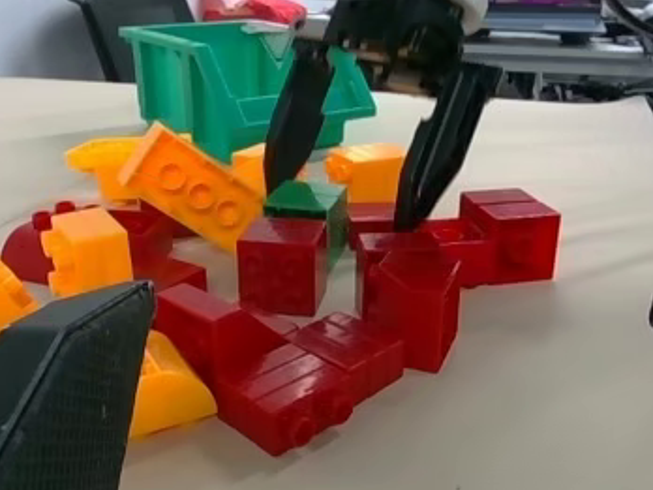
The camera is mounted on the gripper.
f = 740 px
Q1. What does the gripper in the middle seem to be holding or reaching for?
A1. Its two black fingers are around a small green block, though it isn't clear whether they have closed on it.

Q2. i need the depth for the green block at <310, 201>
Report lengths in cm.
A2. roughly 33.8 cm

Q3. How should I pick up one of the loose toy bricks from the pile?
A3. Grip it gently by two opposite flat sides.

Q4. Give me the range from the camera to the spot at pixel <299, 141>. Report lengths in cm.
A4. roughly 35.3 cm

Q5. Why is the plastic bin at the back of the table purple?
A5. It isn't purple; it's green.

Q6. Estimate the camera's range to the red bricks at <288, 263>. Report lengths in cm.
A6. roughly 30.3 cm

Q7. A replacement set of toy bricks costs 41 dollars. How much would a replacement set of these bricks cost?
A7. 41 dollars

